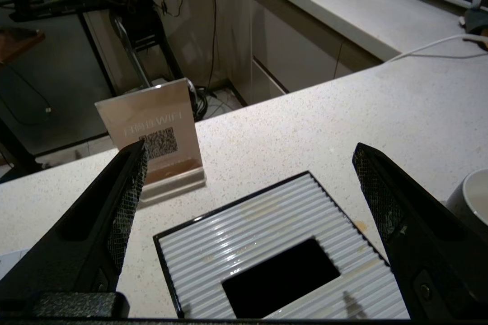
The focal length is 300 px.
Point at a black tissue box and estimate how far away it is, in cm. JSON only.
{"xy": [281, 253], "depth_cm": 19.5}
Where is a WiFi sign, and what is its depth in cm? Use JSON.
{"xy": [154, 136], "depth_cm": 36.9}
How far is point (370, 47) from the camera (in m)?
0.698
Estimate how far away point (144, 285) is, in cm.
33.6
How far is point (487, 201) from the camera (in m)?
0.284
